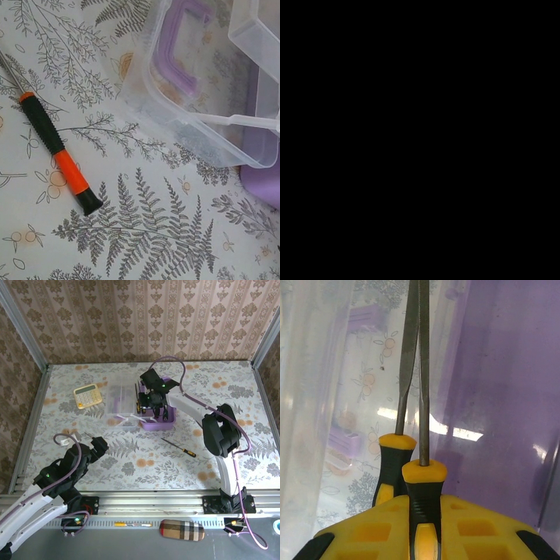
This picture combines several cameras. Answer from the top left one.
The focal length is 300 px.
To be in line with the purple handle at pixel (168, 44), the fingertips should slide four centimetres to the right.
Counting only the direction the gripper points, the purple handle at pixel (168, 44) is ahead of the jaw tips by twenty-six centimetres.
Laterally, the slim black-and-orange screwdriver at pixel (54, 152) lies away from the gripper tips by six centimetres to the left.
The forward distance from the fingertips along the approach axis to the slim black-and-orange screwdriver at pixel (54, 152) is twelve centimetres.
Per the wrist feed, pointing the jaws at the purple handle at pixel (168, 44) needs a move up.
